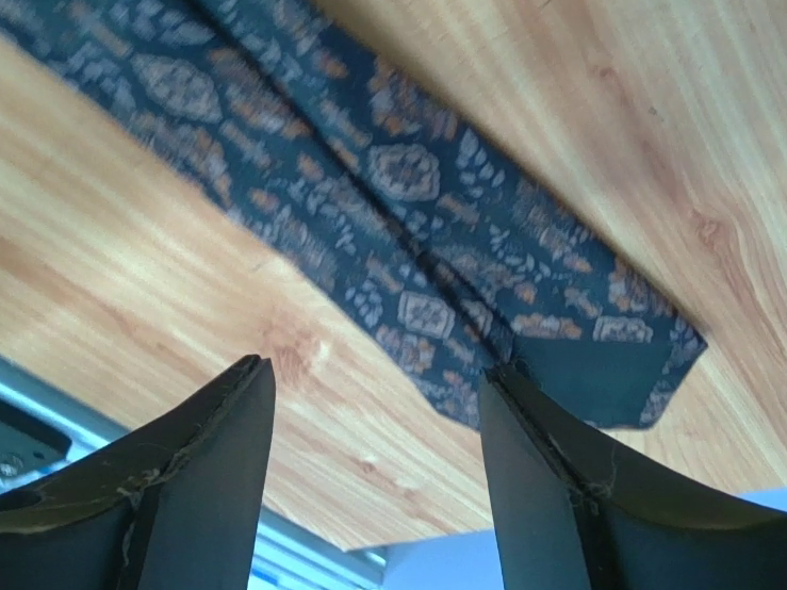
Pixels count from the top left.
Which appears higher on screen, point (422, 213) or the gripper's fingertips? point (422, 213)
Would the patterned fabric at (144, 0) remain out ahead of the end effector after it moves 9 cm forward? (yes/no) no
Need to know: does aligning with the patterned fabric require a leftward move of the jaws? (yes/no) yes
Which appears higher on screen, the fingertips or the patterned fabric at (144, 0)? the patterned fabric at (144, 0)
